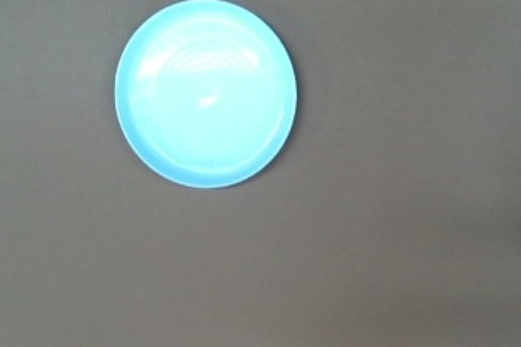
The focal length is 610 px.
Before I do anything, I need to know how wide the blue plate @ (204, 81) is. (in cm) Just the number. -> 18.4
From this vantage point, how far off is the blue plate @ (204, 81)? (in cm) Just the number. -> 62.4
